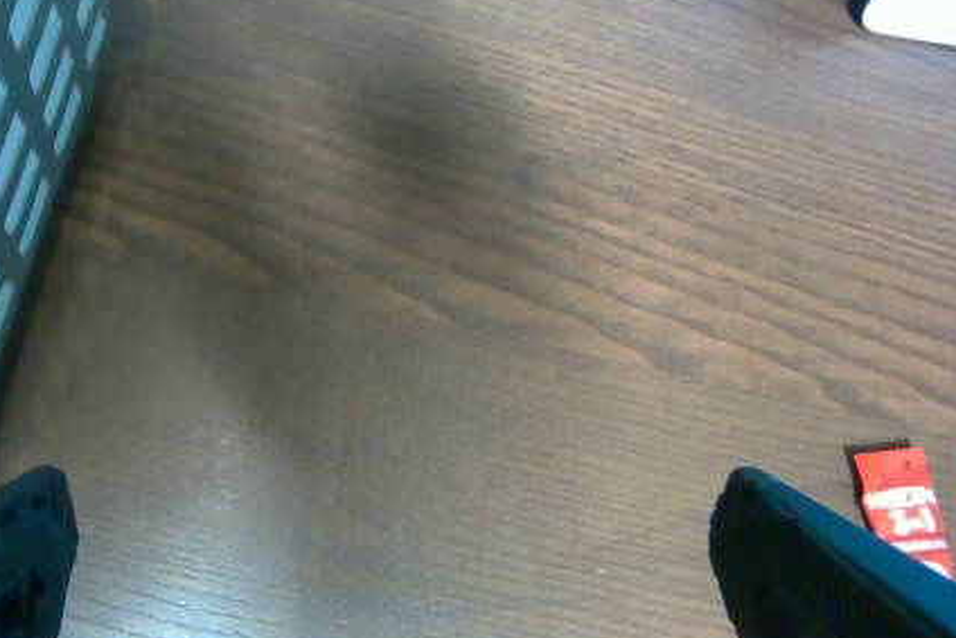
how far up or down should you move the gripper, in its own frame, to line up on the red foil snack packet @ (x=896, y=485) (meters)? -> down by 0.150
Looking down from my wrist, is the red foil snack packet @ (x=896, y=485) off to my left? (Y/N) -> N
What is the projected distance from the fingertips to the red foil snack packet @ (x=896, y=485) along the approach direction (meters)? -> 0.159
